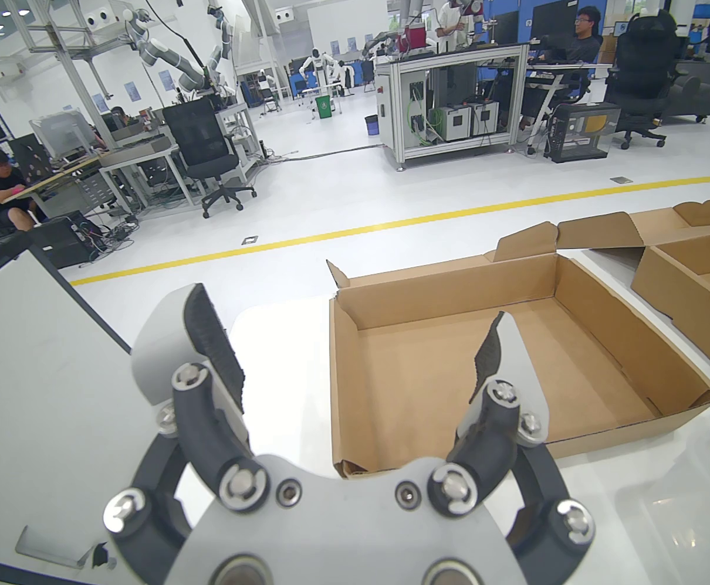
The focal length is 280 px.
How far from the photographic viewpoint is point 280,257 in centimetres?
201.4

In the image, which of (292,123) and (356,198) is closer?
(356,198)

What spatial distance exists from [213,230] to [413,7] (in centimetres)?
279.2

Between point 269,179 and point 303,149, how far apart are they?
3.542 ft

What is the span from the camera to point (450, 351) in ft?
1.183

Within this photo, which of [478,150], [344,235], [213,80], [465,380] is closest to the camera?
[465,380]

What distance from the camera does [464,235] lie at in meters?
1.869

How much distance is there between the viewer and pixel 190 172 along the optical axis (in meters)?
2.669

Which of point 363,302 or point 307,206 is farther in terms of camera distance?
point 307,206

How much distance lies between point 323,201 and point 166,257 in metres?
1.455

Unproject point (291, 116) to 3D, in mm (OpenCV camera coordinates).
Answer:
(-1312, -3638, 5718)

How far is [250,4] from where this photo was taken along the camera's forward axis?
4.392 metres

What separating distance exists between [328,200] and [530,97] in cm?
228.8

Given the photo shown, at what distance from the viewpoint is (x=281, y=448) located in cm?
30.4

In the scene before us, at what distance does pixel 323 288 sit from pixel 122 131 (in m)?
3.885

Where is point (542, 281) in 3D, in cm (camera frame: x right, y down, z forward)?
(26.3, -1.6, 39.4)

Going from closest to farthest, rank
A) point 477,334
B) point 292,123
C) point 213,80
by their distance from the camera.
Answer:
point 477,334, point 213,80, point 292,123

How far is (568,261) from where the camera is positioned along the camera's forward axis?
1.196 feet

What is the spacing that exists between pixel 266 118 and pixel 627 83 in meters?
5.806

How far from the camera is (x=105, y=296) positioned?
199.2 centimetres

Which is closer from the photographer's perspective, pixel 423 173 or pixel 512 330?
pixel 512 330

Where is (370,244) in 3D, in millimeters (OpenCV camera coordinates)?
(108, -329, 1950)

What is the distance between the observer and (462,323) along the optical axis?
0.393 m
